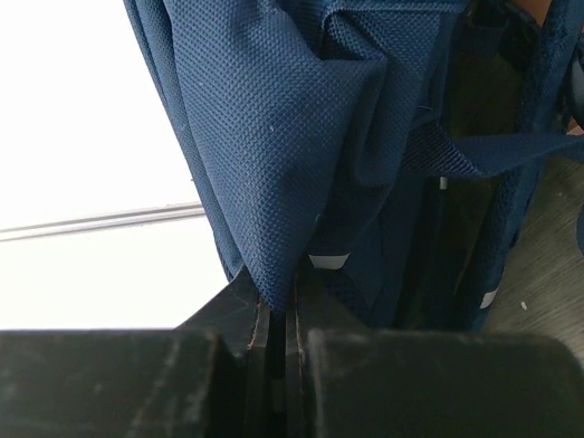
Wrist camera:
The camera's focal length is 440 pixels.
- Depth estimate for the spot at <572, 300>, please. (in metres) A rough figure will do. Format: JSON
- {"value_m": 0.26}
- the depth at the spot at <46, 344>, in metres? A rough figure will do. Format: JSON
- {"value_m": 0.03}
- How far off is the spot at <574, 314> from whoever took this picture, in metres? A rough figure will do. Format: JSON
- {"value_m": 0.26}
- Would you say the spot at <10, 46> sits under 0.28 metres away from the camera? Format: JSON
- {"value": false}
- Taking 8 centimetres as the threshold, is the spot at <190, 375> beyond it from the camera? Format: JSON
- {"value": false}
